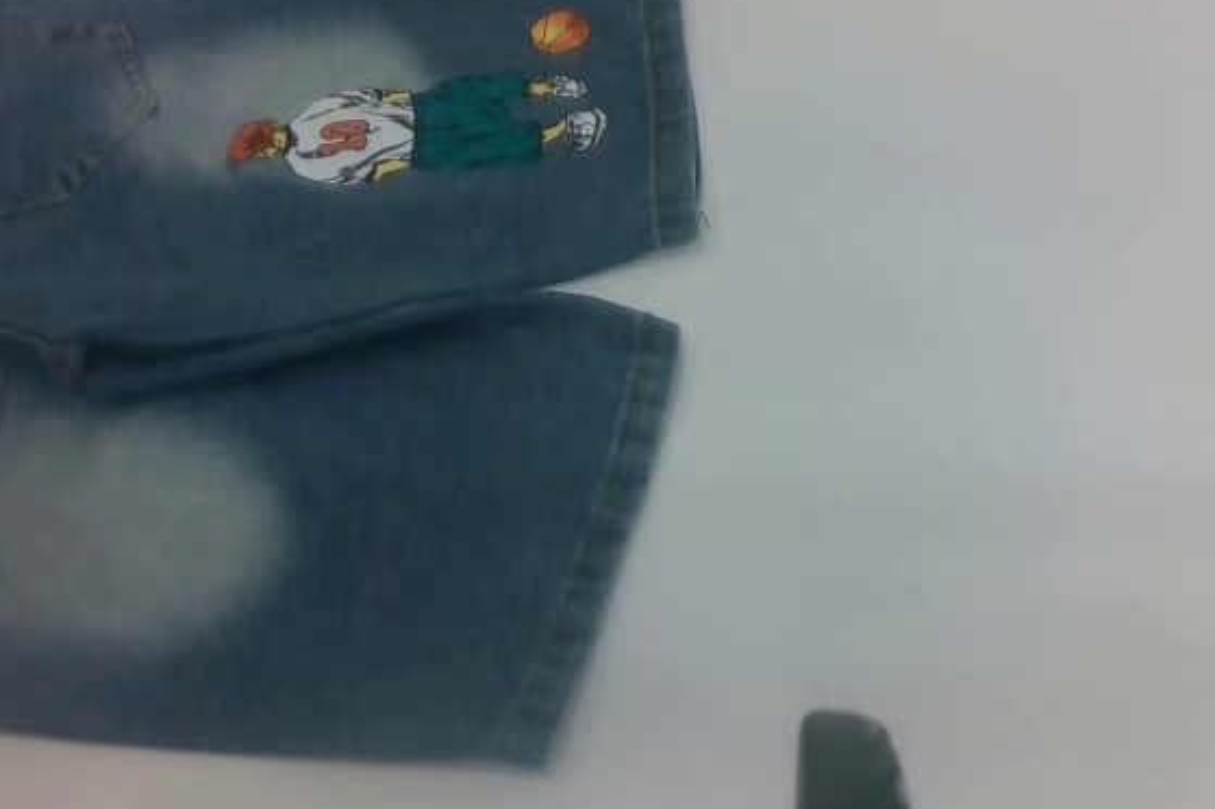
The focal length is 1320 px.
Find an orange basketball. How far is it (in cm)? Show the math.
Pixel: (557, 33)
Endpoints: (533, 32), (590, 32)
Size in pixels = 590 − 533 = 57 px
True size ≈ 2.7 cm
Distance from the camera = focal length × true size ÷ size in pixels = 1320 × 2.7 ÷ 57 = 62.5 cm
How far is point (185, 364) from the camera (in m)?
0.54
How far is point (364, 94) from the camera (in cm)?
62.1
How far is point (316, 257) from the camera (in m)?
0.57
